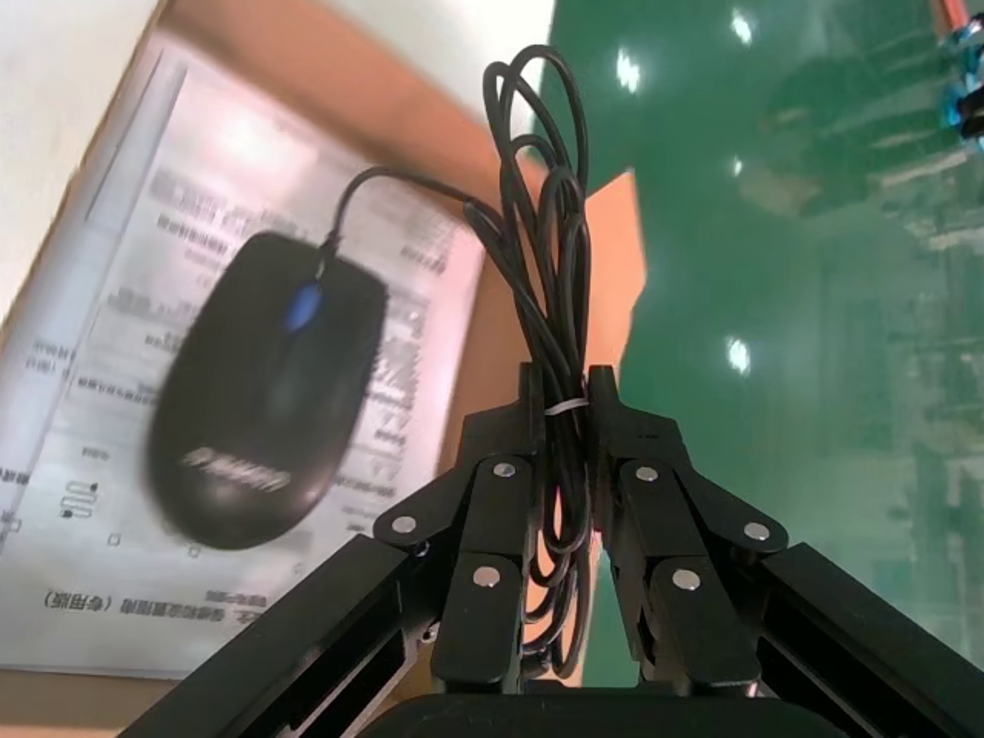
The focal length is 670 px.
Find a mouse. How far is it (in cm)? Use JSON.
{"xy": [268, 377], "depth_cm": 24.5}
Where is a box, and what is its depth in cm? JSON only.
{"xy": [286, 45], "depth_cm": 24.2}
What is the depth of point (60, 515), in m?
0.201
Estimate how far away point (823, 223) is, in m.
2.155
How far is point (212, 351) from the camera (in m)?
0.234
